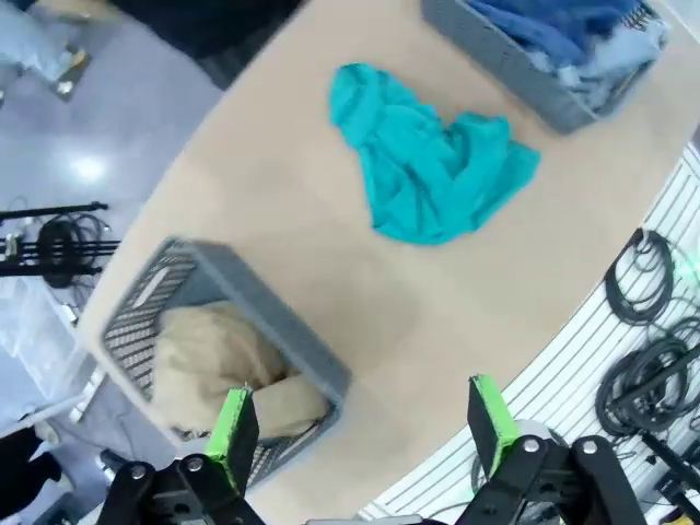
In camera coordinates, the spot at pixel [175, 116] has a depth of 148.6 centimetres.
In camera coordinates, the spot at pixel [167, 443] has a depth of 162.0 centimetres.
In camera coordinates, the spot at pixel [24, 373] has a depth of 180.6 centimetres.
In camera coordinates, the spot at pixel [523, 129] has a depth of 49.2 centimetres.
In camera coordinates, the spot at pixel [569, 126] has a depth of 43.9 centimetres.
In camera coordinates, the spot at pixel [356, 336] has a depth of 55.0 centimetres.
